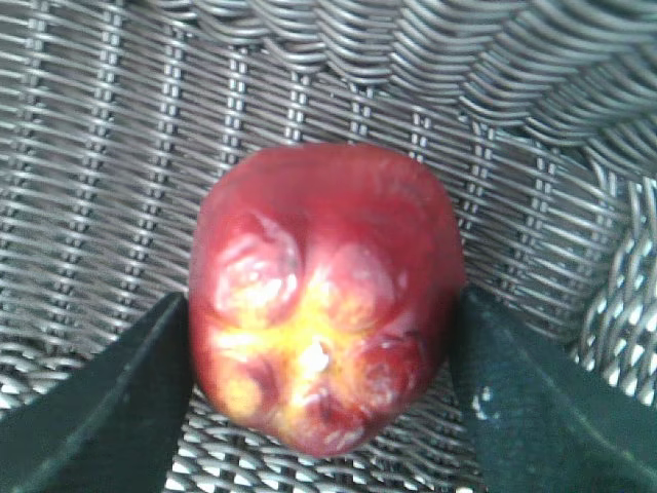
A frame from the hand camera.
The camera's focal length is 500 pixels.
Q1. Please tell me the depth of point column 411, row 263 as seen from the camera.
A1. about 0.097 metres

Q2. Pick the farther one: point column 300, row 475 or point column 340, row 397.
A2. point column 300, row 475

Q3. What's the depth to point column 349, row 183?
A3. about 0.103 metres

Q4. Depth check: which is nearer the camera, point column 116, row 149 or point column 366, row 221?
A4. point column 366, row 221

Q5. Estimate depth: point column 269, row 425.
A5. about 0.098 metres

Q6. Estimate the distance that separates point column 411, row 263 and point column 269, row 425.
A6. about 0.042 metres

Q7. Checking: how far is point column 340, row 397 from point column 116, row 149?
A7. about 0.112 metres

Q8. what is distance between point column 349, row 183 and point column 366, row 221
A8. about 0.011 metres

